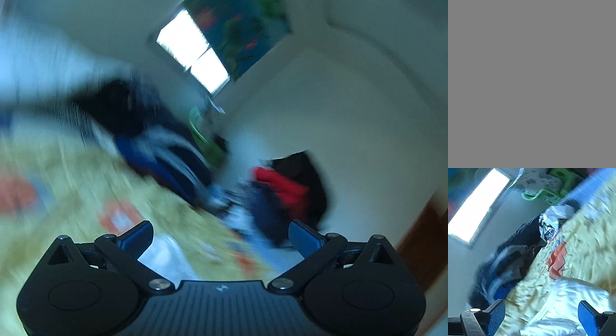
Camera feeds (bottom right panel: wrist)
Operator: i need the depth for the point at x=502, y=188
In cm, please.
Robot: 235.3 centimeters
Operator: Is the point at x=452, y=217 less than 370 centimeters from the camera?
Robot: yes
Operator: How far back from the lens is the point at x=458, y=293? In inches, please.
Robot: 78.2 inches
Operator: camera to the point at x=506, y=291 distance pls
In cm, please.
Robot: 70.4 centimeters
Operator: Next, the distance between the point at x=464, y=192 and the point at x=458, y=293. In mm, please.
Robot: 1264 millimeters
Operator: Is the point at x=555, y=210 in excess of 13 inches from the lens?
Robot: yes
